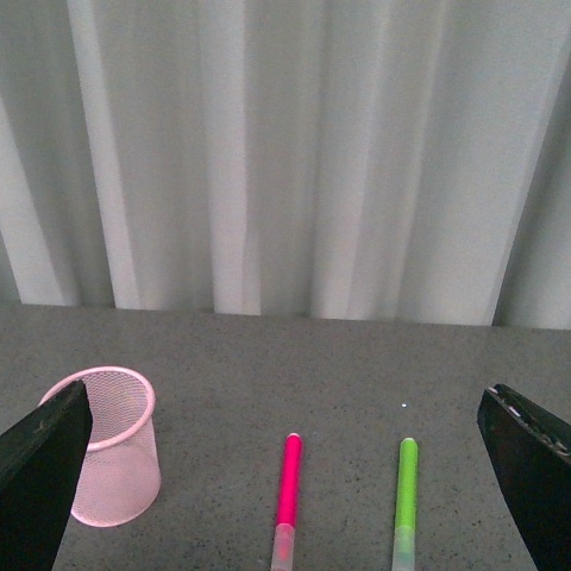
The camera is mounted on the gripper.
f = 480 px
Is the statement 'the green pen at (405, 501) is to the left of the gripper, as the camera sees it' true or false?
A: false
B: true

A

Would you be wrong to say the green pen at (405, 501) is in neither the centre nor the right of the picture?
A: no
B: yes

B

